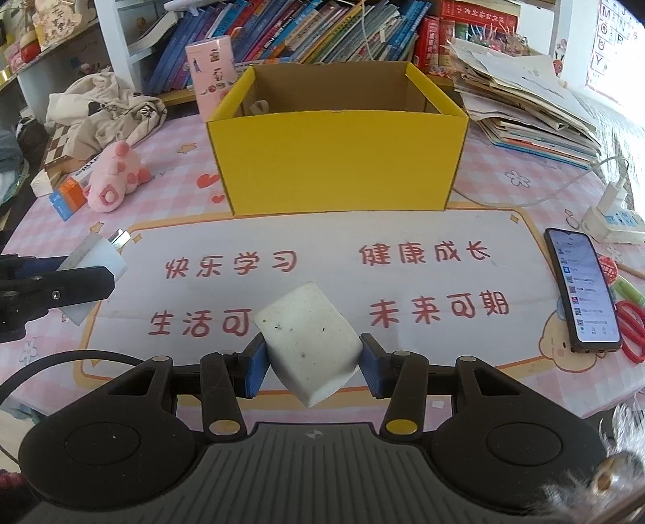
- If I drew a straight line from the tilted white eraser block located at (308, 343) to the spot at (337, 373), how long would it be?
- 0.7 inches
